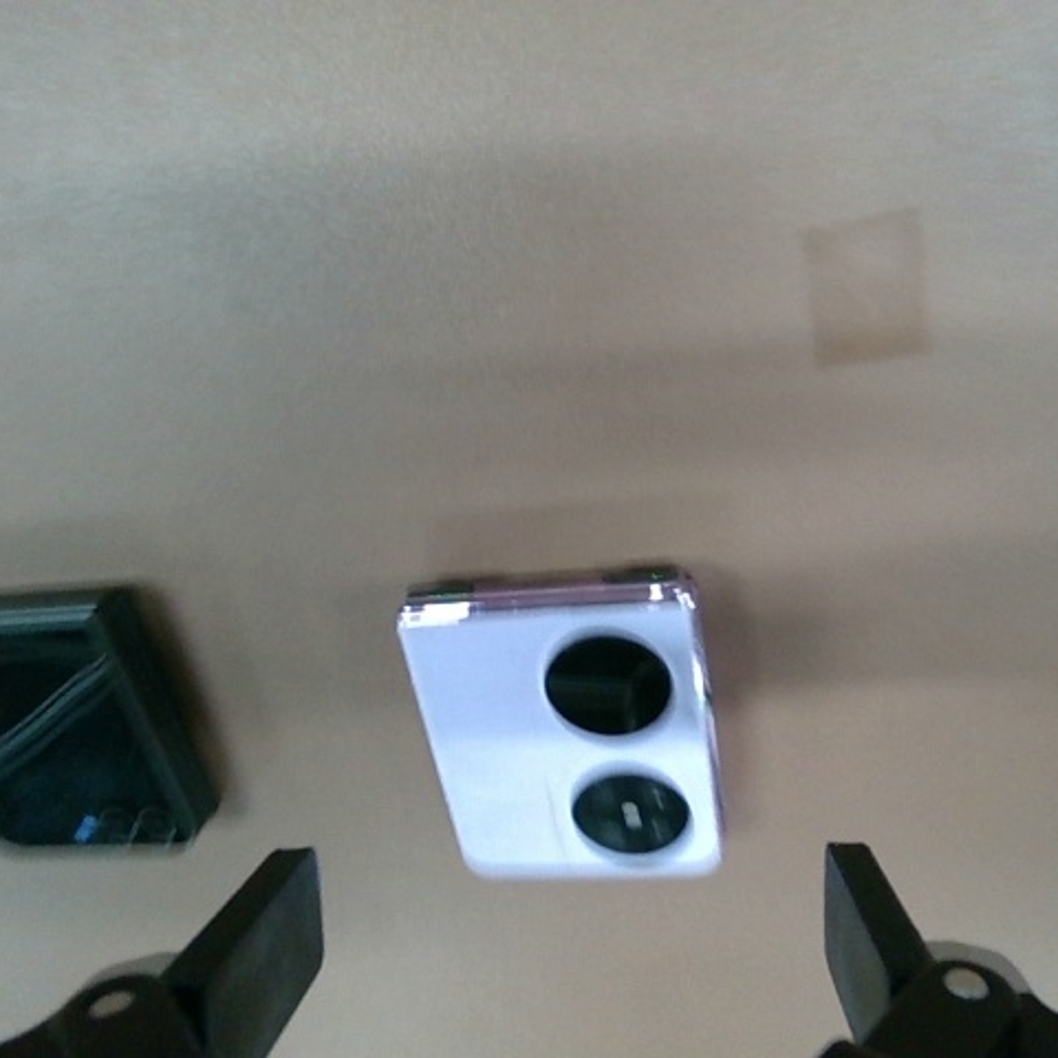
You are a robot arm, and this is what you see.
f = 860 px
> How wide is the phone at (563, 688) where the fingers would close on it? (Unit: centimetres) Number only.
7.4
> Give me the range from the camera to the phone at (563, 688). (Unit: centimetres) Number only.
20.7
